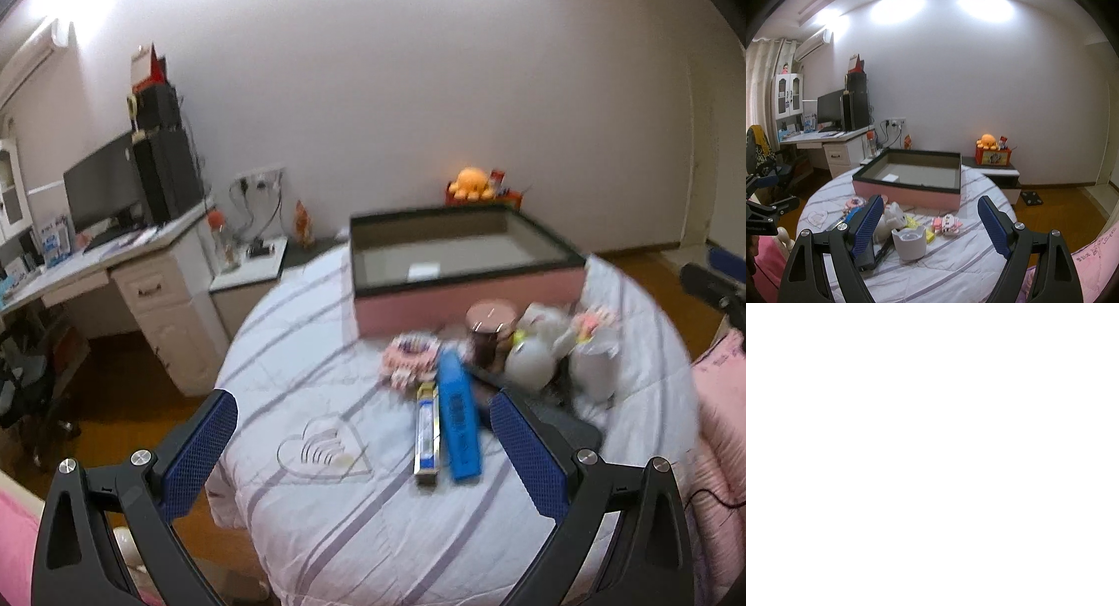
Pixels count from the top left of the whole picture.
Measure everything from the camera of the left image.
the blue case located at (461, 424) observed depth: 20cm.
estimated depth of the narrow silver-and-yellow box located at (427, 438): 20cm.
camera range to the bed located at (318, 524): 16cm.
